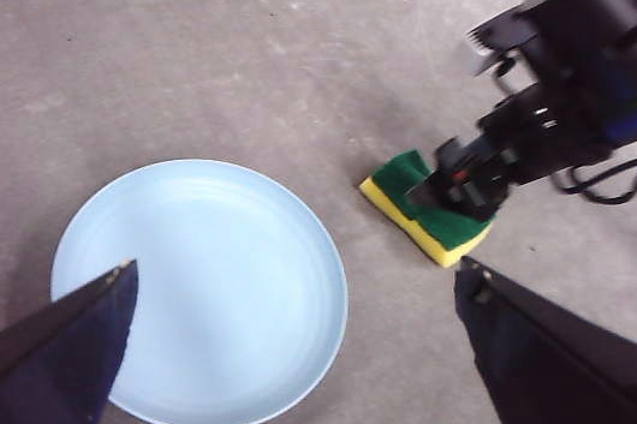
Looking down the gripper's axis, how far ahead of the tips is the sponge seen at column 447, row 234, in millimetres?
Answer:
Close to 300 mm.
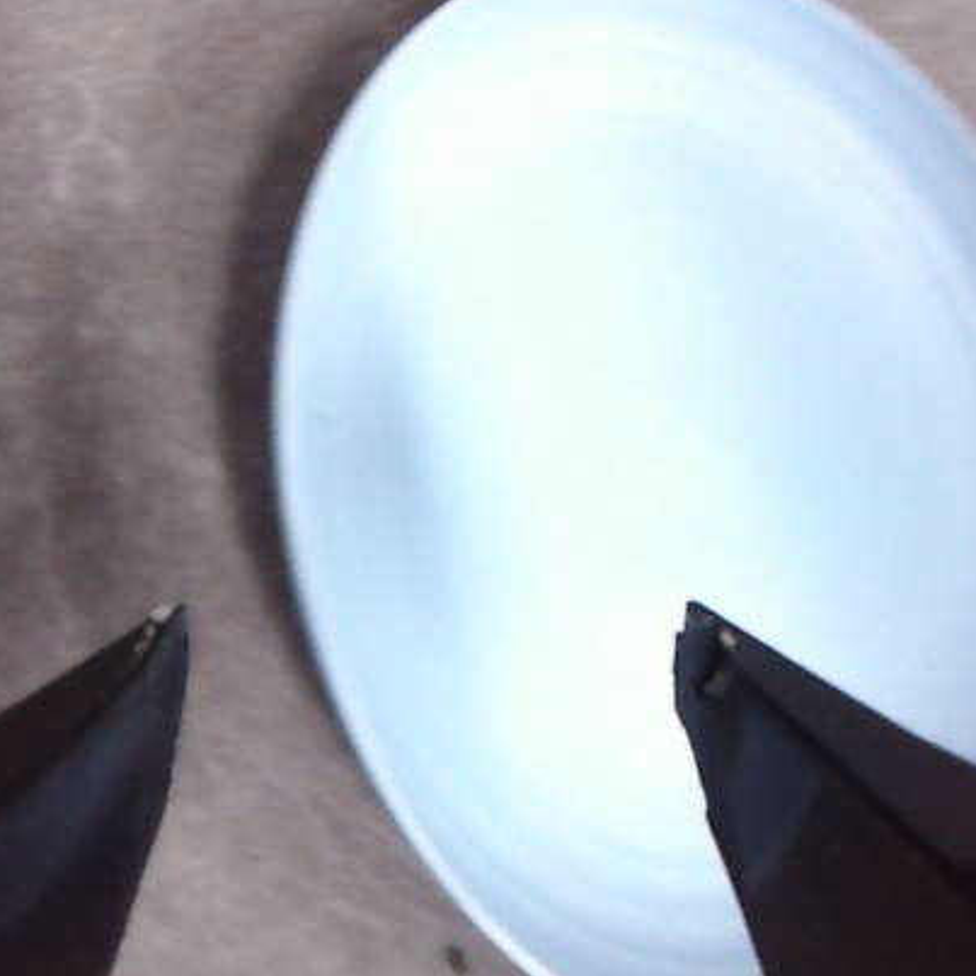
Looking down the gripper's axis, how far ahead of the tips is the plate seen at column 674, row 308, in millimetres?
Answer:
Close to 111 mm.
